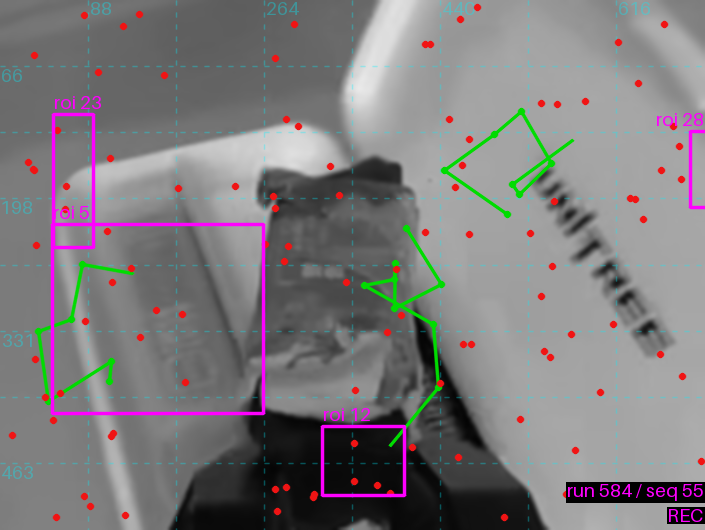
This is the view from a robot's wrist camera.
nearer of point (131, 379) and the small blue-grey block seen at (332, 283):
The small blue-grey block seen at (332, 283).
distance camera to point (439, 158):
25.8 centimetres.
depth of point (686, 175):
19.0 centimetres.
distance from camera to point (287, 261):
10.6 centimetres.
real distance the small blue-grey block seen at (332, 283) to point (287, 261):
0.6 centimetres.
